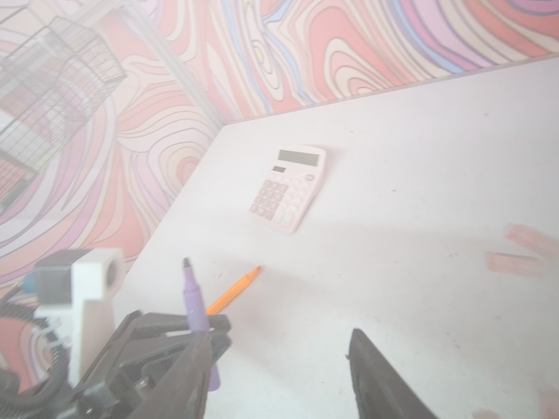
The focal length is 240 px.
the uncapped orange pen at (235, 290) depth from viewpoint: 362 millimetres
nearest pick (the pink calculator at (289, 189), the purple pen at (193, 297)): The purple pen
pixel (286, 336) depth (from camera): 297 millimetres
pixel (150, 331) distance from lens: 206 millimetres
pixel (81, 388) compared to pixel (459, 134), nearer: Pixel (81, 388)
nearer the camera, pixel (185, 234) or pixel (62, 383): Pixel (62, 383)
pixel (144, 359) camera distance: 174 millimetres
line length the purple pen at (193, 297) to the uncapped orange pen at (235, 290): 181 millimetres
